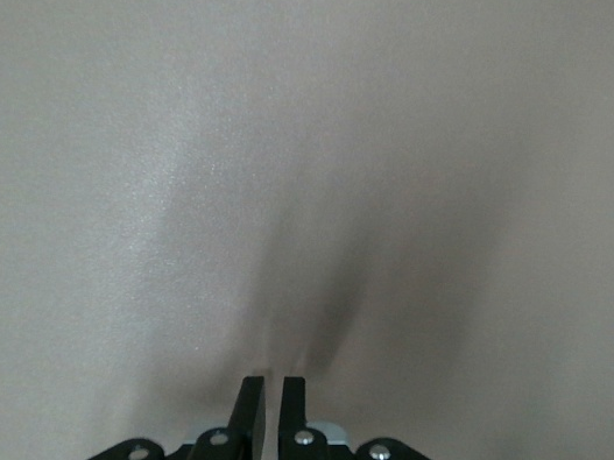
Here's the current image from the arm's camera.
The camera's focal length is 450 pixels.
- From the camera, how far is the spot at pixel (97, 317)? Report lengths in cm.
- 15.8 centimeters
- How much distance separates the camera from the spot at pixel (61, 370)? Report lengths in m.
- 0.156 meters
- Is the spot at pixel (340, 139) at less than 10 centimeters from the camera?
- No
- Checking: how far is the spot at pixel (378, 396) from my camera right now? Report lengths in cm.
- 16.7 centimeters
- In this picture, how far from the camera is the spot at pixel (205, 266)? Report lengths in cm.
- 16.1 centimeters
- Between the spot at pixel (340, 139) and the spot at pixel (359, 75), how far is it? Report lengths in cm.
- 2.5 centimeters
